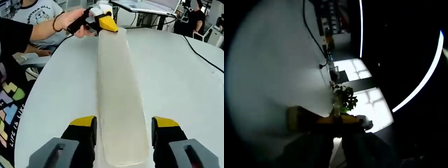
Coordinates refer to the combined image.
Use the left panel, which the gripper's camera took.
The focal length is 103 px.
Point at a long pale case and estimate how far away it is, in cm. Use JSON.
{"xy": [119, 96], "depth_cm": 11.3}
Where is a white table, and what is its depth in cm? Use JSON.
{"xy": [185, 91], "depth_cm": 21.7}
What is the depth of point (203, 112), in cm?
17.3
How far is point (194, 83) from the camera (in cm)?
24.3
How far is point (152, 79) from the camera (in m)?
0.23
